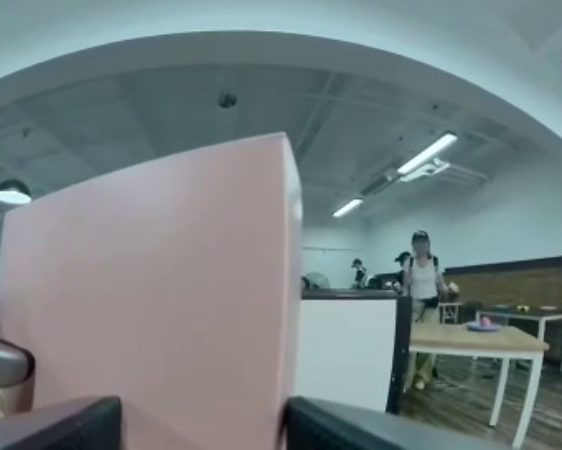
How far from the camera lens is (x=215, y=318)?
0.260 feet

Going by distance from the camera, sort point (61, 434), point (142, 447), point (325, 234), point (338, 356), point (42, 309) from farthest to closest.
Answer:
point (325, 234), point (338, 356), point (42, 309), point (142, 447), point (61, 434)

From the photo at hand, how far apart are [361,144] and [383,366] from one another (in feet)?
13.095

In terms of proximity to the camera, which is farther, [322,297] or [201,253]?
[322,297]

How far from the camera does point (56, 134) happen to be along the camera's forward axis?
109.16 inches

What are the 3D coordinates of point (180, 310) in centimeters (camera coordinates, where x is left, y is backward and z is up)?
(3.6, -8.1, -3.1)

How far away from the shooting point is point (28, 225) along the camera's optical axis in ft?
0.320

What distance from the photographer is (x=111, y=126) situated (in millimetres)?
3050

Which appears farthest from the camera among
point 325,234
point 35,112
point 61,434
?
point 325,234

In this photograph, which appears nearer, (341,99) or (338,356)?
(338,356)

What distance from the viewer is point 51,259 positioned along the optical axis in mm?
90

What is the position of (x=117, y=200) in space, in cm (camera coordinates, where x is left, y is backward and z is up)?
(7.0, -9.5, 1.4)

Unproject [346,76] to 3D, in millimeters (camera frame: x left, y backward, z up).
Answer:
(-826, -2872, 1714)

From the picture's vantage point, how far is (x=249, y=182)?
0.299 feet

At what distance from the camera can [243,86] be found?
295.0cm

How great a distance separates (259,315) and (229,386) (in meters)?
0.027

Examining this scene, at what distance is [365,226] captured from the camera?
6560 mm

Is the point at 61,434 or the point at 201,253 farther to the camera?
the point at 201,253

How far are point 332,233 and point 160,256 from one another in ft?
21.161

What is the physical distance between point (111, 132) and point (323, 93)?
304.4 centimetres

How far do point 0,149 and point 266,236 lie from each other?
495.2 cm

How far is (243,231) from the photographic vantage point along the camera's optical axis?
8.7 centimetres

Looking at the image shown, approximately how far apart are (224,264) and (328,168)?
5.057 meters
